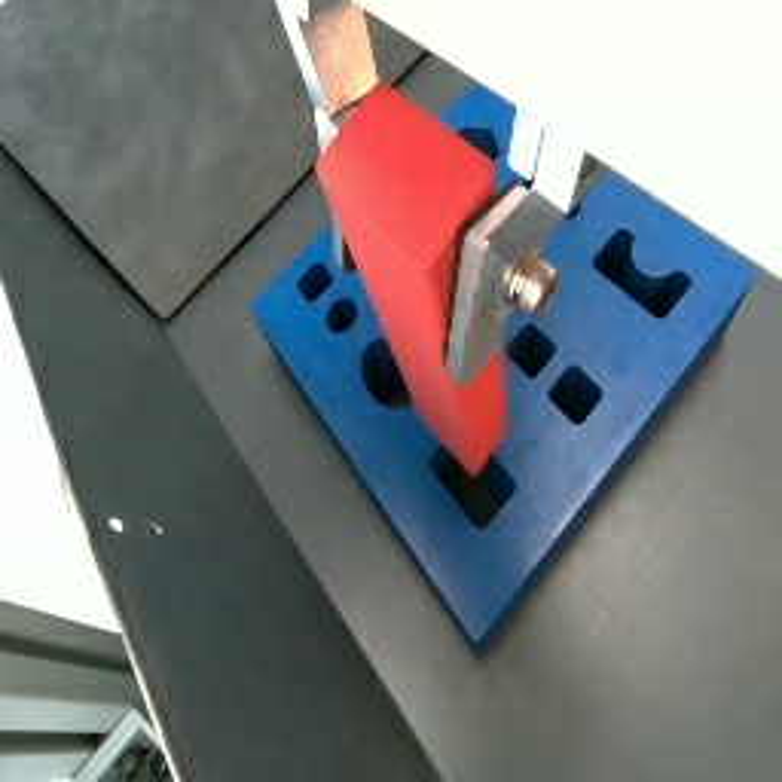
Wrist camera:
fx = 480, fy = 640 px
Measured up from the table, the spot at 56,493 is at 0 centimeters.
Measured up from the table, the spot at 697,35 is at 26 centimeters.
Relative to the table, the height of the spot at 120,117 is 9 centimeters.
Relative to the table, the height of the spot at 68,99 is 12 centimeters.
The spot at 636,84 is 25 centimeters above the table.
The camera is 30 centimeters above the table.
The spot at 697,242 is 5 centimeters above the table.
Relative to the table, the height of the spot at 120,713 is 6 centimeters.
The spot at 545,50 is 25 centimeters above the table.
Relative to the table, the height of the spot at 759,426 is 0 centimeters.
